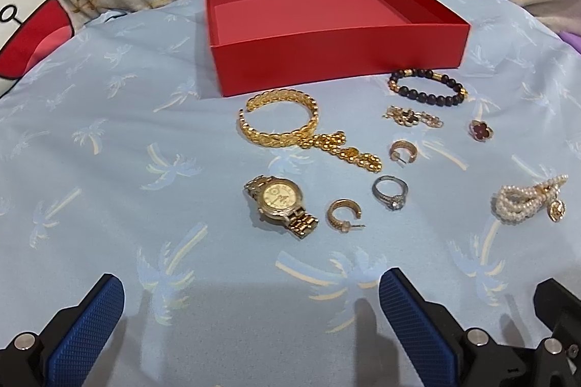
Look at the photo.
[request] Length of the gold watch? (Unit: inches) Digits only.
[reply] 1.5
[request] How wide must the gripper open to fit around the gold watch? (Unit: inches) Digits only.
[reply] 0.9
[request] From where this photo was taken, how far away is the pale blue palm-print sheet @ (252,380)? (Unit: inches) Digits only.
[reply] 4.2
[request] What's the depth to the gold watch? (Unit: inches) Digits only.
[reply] 6.1
